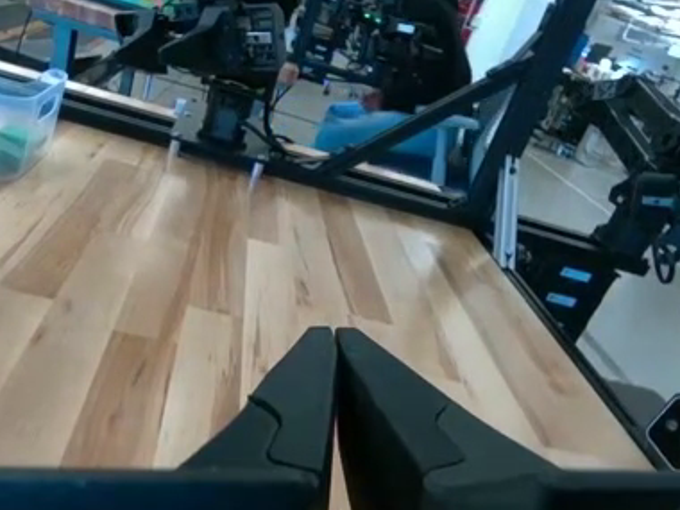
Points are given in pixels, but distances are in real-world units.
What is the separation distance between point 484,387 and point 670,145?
0.51 m

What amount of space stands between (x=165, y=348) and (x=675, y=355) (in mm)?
3161

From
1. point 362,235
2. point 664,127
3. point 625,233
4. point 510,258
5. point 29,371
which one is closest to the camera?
point 29,371

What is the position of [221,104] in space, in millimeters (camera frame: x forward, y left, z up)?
(715, 150, 188)

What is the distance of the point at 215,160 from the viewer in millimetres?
731

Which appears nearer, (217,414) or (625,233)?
(217,414)

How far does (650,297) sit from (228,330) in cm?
369.4

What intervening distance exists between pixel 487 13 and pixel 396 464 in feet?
13.32

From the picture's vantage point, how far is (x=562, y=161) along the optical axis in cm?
455.1

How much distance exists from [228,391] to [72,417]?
3.80 inches

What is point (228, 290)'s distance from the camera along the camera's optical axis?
0.47 metres

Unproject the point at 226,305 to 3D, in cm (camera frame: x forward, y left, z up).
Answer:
(44.9, 9.0, -3.9)

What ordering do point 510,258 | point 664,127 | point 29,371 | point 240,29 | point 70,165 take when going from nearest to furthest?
point 29,371 → point 240,29 → point 70,165 → point 510,258 → point 664,127

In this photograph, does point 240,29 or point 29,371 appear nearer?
point 29,371

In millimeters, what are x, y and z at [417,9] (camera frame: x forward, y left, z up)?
(1835, -239, 766)

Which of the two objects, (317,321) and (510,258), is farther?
(510,258)

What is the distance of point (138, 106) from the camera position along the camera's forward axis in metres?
0.79

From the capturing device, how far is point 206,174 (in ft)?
2.25

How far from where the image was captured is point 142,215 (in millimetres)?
534

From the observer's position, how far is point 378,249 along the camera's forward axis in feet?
2.15

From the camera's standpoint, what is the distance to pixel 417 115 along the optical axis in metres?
0.75

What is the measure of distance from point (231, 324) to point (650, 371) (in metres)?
2.77

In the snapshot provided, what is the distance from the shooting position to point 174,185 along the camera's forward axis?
0.63m
